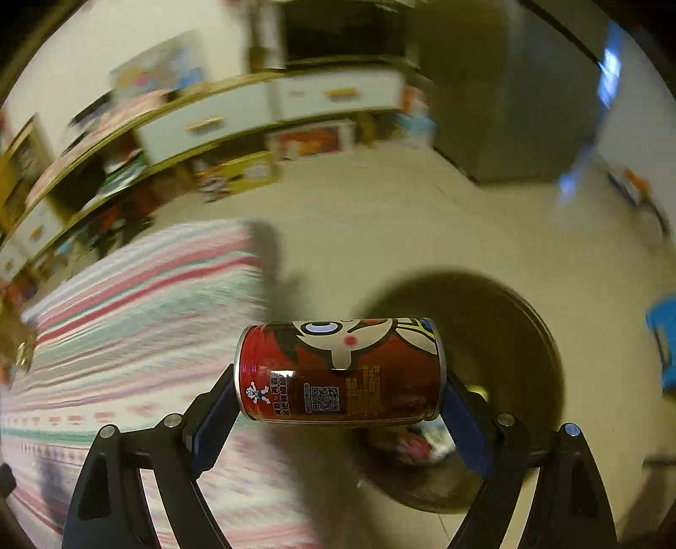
The spot at pixel (521, 474) sits 4.3 cm from the camera.
From the red drink can seen at (340, 369) to the spot at pixel (301, 121) it is 98.7 cm.
The distance from the dark round trash bin seen at (507, 338) to the spot at pixel (238, 334) is 30.6 cm.
The depth of the spot at pixel (285, 299) exceeds that of the spot at pixel (238, 334) by 38.4 cm.
In this image, the depth of the dark round trash bin seen at (507, 338) is roughly 27.7 cm.
